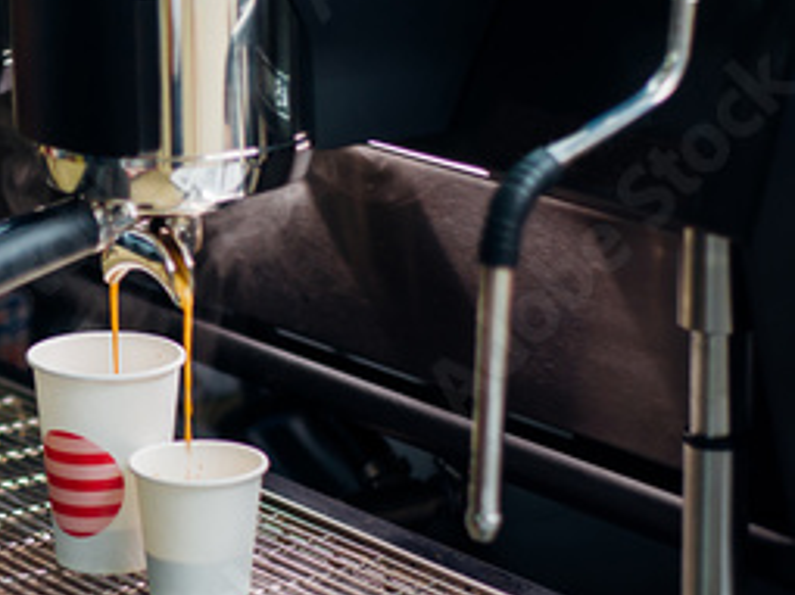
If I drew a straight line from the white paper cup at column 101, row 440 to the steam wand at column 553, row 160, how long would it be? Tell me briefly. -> Best guess: 0.24 metres.
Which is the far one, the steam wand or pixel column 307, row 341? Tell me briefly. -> Pixel column 307, row 341.
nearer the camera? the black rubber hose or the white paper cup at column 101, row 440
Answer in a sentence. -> The black rubber hose is closer to the camera.
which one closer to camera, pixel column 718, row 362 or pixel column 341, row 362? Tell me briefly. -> Should be pixel column 718, row 362.
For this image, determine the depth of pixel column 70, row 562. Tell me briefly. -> Approximately 1.24 metres.
